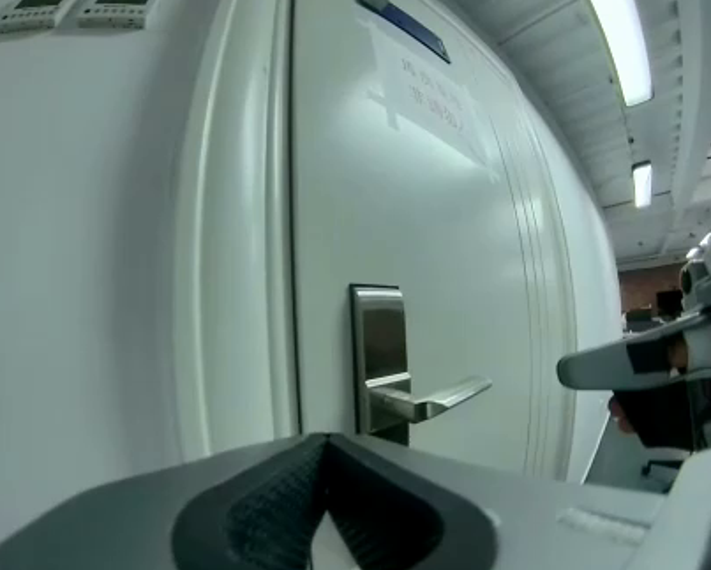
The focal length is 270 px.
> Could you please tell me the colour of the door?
White
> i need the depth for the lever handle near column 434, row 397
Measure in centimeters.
24.0
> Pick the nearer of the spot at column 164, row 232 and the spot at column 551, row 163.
spot at column 164, row 232
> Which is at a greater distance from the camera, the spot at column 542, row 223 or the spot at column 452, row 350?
spot at column 542, row 223
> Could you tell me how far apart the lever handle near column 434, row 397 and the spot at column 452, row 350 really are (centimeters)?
12.9
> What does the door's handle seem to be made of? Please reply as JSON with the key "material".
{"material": "metal"}
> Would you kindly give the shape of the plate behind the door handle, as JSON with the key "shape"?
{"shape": "rectangular"}
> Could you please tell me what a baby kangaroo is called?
A joey
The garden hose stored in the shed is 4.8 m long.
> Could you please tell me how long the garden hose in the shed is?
4.8 m
